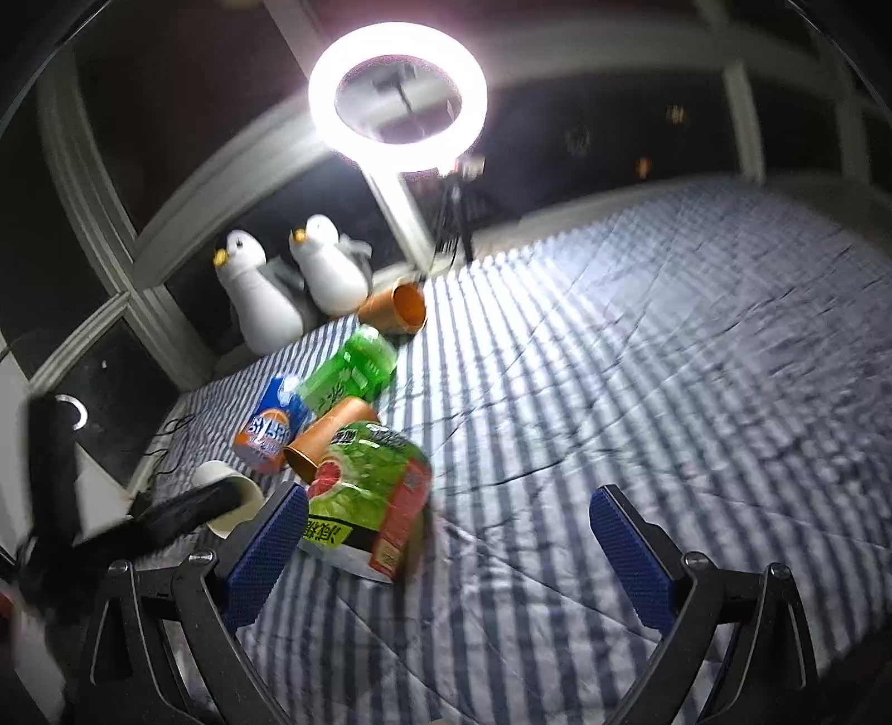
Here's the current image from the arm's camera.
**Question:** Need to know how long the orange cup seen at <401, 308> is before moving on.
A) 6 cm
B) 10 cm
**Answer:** B

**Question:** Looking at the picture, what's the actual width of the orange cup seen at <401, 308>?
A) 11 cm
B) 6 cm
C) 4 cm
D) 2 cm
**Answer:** B

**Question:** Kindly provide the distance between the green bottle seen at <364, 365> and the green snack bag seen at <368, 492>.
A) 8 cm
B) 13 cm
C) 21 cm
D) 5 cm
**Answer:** C

